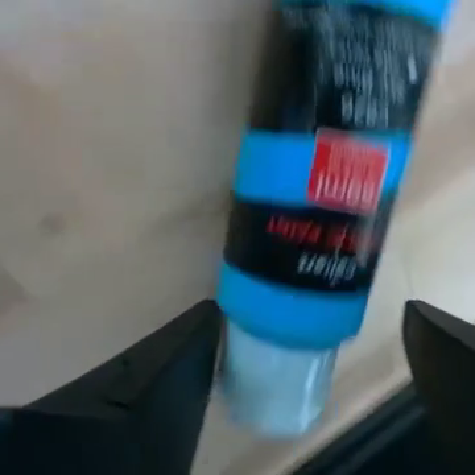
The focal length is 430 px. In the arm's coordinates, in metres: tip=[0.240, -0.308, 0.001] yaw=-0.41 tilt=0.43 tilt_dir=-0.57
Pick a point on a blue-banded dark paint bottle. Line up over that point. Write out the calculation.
Blue-banded dark paint bottle: pixel (326, 198)
Where the gripper would land: (315, 315)
Offset right in the picture ≈ -0.008 m, ignoring height (the point only appears right of the landing spot because of the viewpoint)
Offset up in the picture ≈ 0.037 m
Picture right, in the arm's axes = (cos(yaw), sin(yaw)) = (cos(-0.41), sin(-0.41)) = (0.917, -0.399)
Picture up, in the arm's axes = (-sin(yaw), cos(yaw)) = (0.399, 0.917)
Move = offset right × picture right + offset up × picture up = -0.008 × (0.917, -0.399) + 0.037 × (0.399, 0.917) = (0.007, 0.037) m
New position = tip + move = (0.240, -0.308) + (0.007, 0.037) = (0.247, -0.271) m
Distance to move = √(0.007² + 0.037²) = 0.038 m
Lined up already (within 0.02 m)? 0.038 ≥ 0.02, so no
